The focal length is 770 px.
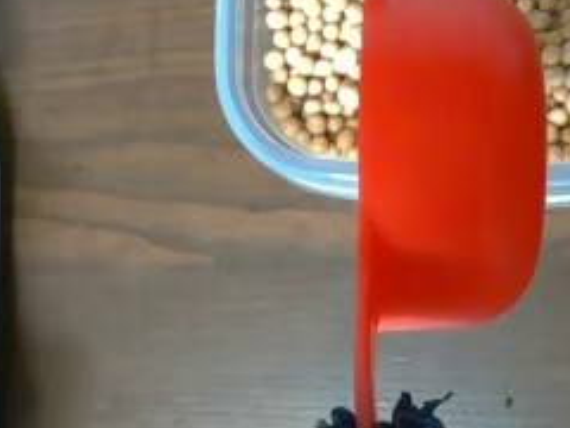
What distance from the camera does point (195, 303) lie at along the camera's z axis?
32.3 cm

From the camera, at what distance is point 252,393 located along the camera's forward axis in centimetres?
31.2

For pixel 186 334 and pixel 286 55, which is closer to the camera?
pixel 286 55

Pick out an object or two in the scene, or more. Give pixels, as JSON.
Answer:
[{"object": "red scoop", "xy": [450, 139]}]

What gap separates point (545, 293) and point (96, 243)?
18.9 cm

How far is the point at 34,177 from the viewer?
0.355 metres

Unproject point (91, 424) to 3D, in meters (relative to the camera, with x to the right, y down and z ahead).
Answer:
(-0.081, 0.089, 0.337)

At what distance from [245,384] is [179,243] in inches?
2.53

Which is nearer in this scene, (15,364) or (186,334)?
(186,334)

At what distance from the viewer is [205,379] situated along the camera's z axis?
320mm

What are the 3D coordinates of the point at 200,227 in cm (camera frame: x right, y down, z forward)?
(-3.4, 0.5, 32.5)

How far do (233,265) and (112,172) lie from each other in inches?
2.75

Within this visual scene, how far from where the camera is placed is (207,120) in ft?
1.072

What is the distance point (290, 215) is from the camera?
311 mm

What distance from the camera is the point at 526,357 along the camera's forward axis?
27.5cm

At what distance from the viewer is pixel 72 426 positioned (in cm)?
34.1

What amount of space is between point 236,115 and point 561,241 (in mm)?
126

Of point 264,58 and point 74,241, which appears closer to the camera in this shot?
point 264,58
